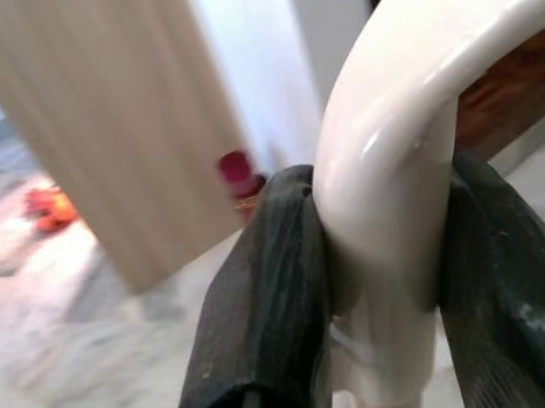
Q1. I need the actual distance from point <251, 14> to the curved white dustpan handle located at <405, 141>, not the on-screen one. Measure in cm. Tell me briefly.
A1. ~81.2 cm

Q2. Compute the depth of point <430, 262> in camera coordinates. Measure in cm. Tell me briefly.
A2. About 7.3 cm from the camera.

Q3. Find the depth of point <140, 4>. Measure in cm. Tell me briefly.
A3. Looks like 95.2 cm.

